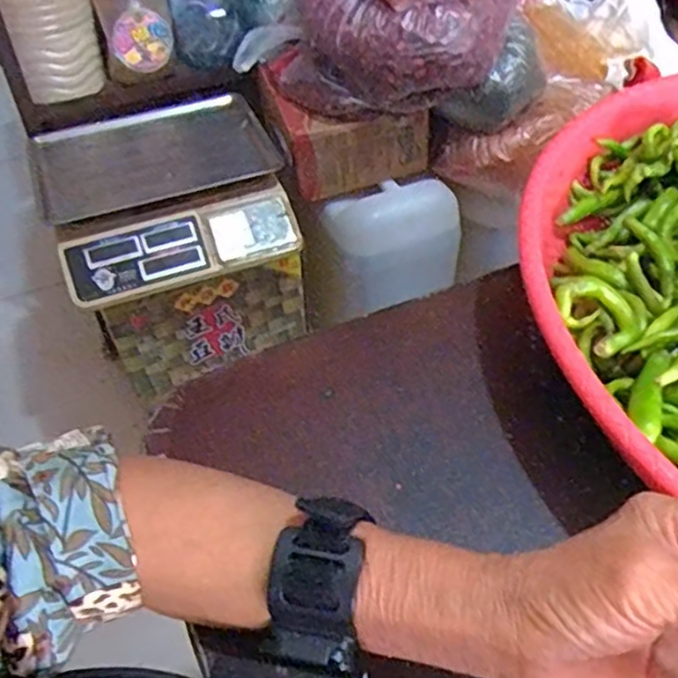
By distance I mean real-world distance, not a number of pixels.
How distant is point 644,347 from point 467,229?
777 mm

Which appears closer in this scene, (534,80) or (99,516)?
(99,516)

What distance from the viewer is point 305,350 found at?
1.459 feet

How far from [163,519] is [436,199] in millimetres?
848

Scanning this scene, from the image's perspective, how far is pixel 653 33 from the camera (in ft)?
3.543

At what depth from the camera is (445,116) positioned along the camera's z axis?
1.030 metres

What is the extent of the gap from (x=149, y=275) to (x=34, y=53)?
405 mm

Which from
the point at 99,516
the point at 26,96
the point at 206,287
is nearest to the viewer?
the point at 99,516

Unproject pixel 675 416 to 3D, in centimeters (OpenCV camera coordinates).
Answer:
(16.7, 3.8, 34.5)

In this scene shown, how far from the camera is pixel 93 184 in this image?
3.202ft

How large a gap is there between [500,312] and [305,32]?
728 mm

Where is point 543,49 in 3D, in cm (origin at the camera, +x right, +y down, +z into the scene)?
(30.3, -42.8, 102.8)

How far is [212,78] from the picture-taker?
1.119 metres

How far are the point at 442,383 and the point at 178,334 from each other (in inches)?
27.25

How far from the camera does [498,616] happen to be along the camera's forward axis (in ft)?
0.799

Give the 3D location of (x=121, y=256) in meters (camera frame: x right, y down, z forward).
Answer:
(-0.285, -0.108, 0.914)

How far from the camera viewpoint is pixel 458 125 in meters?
1.059

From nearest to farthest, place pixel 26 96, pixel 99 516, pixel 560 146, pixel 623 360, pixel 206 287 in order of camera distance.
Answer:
pixel 99 516 → pixel 623 360 → pixel 560 146 → pixel 206 287 → pixel 26 96

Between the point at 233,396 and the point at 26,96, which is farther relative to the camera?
the point at 26,96

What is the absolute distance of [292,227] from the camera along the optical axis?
3.216ft

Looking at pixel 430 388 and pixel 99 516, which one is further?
pixel 430 388

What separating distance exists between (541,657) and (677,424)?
6.28 inches

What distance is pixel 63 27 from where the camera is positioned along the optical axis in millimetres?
1023
